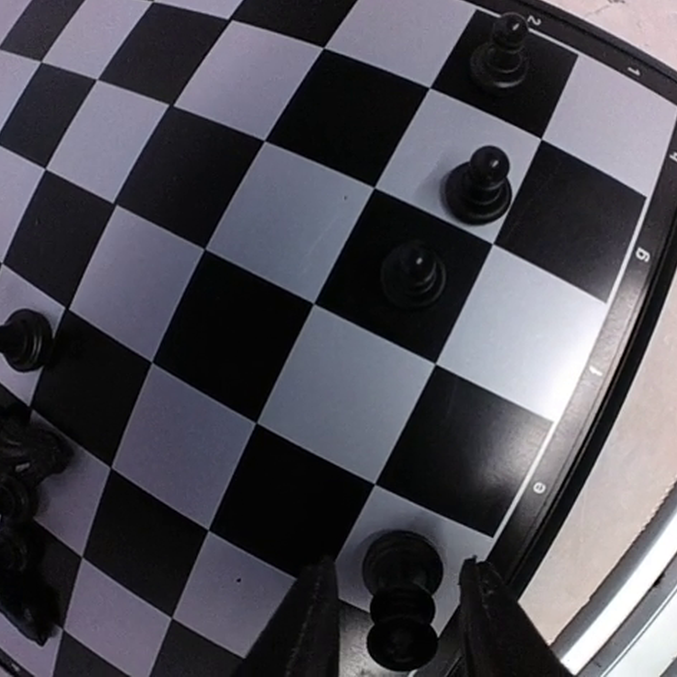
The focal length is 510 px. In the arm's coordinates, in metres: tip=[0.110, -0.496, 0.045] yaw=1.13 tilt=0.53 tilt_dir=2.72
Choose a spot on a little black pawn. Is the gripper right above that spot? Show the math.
Little black pawn: pixel (403, 620)
Going straight down, the gripper lands at: (397, 584)
Error right in the image ≈ 0.002 m
Error up in the image ≈ -0.005 m
Image right, in the arm's axes = (cos(yaw), sin(yaw)) = (cos(1.13), sin(1.13)) = (0.427, 0.904)
Image up, in the arm's axes = (-sin(yaw), cos(yaw)) = (-0.904, 0.427)
Move = error right · image right + error up · image up = 0.002 · (0.427, 0.904) + (-0.005) · (-0.904, 0.427) = (0.005, 0.000) m
Target = tip + move = (0.110, -0.496) + (0.005, 0.000) = (0.115, -0.496) m
Distance to move = √(0.005² + 0.000²) = 0.005 m
Lined up (within 0.02 m)? 0.005 < 0.02, so yes
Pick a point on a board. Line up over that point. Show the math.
Board: pixel (240, 340)
Going straight down, the gripper lands at: (397, 584)
Error right in the image ≈ -0.036 m
Error up in the image ≈ 0.051 m
Image right, in the arm's axes = (cos(yaw), sin(yaw)) = (cos(1.13), sin(1.13)) = (0.427, 0.904)
Image up, in the arm's axes = (-sin(yaw), cos(yaw)) = (-0.904, 0.427)
Move = error right · image right + error up · image up = -0.036 · (0.427, 0.904) + 0.051 · (-0.904, 0.427) = (-0.061, -0.011) m
Target = tip + move = (0.110, -0.496) + (-0.061, -0.011) = (0.049, -0.507) m
Distance to move = √((-0.061)² + (-0.011)²) = 0.062 m
Lined up before moving (within 0.02 m)? 0.062 ≥ 0.02, so no
